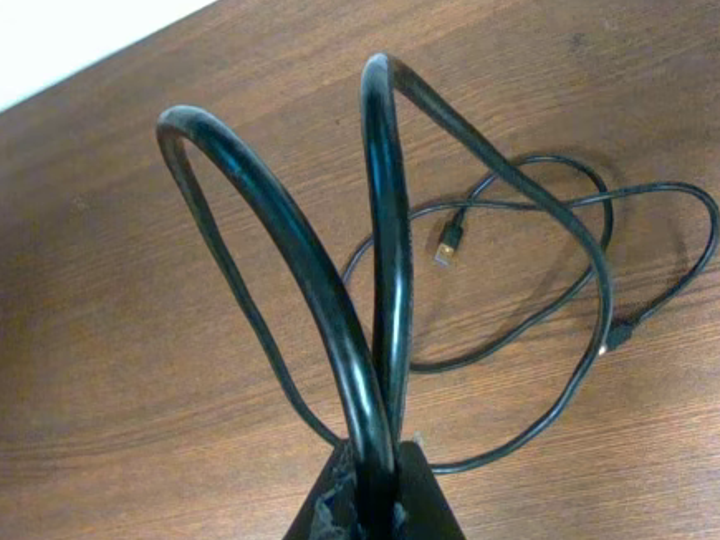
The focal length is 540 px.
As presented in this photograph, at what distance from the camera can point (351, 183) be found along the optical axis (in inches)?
18.21

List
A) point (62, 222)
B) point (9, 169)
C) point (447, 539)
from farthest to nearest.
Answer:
point (9, 169), point (62, 222), point (447, 539)

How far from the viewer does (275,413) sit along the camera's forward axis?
17.65 inches

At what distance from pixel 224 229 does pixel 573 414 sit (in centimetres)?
33.6

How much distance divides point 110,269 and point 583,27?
0.482 m

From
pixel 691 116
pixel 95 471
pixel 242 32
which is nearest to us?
pixel 691 116

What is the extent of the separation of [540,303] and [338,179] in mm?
199

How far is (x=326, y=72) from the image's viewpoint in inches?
19.43

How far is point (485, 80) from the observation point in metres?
0.434

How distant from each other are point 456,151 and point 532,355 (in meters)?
0.172

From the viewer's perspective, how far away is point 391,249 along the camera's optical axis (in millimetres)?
85

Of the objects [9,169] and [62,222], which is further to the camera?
[9,169]

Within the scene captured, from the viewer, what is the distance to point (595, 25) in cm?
40.8

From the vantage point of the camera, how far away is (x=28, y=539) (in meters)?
0.520

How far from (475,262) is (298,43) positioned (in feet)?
0.897

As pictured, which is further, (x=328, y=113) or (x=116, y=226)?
(x=116, y=226)

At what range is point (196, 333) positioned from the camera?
49.2cm

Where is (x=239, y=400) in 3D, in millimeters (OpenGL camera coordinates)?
(-103, -111, -464)

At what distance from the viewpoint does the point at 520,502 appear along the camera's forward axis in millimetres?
366

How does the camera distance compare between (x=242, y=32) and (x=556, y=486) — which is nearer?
(x=556, y=486)

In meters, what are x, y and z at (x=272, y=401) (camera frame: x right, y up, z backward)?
(-0.073, -0.110, -0.451)

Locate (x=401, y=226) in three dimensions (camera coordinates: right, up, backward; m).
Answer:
(0.007, 0.007, -0.085)

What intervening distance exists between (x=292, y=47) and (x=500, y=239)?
275 millimetres
